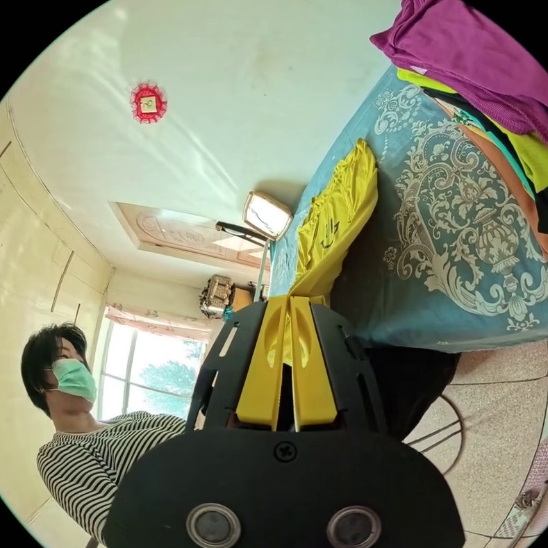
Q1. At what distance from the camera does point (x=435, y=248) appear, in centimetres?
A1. 28.2

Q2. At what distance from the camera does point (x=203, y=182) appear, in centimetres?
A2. 142.4

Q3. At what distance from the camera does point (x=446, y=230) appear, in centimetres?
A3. 25.9

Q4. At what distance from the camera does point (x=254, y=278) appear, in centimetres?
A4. 308.0

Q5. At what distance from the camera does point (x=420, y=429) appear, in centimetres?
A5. 54.2

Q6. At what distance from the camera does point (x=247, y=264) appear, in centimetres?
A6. 292.4

